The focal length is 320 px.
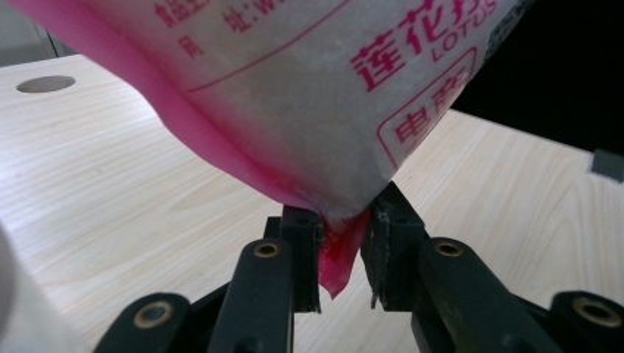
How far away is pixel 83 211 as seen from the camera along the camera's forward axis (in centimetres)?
18.3

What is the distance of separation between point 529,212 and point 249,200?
17.9 centimetres

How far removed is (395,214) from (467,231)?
0.431 feet

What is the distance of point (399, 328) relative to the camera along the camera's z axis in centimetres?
13.8

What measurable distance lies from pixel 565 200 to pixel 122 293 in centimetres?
27.2

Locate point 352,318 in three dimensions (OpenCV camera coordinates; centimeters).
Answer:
(1.9, 6.3, 14.1)

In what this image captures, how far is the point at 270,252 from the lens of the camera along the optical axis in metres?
0.071

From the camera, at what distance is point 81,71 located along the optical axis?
357mm

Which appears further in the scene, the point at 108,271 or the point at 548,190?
the point at 548,190

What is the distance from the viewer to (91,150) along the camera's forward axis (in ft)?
0.764

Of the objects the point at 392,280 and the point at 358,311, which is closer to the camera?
the point at 392,280

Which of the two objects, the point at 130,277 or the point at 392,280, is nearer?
the point at 392,280

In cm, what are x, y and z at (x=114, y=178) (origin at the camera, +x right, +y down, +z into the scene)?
(-12.9, 0.2, 20.8)

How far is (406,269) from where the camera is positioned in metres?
0.077

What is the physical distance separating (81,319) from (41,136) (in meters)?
0.184

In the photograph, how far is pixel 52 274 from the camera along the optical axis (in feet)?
0.490

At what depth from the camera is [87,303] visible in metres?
0.138
